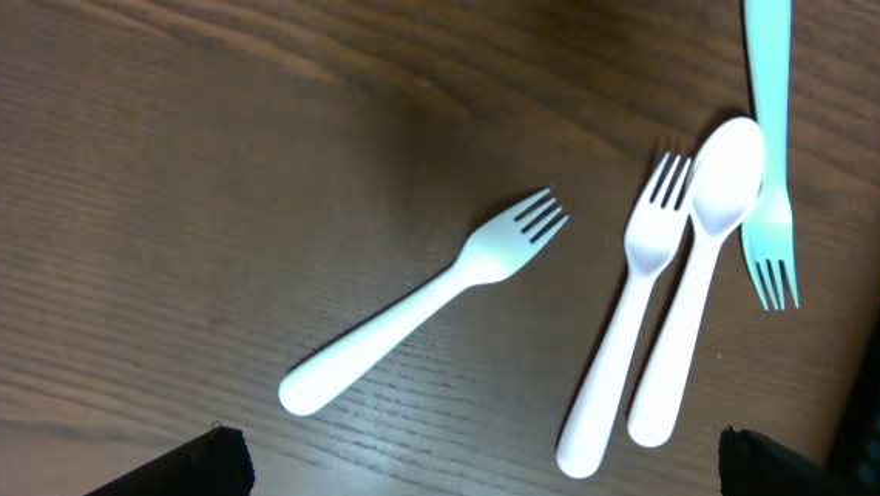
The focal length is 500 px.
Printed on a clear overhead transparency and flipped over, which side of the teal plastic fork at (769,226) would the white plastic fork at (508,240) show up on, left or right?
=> right
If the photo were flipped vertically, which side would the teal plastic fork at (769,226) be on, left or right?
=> right
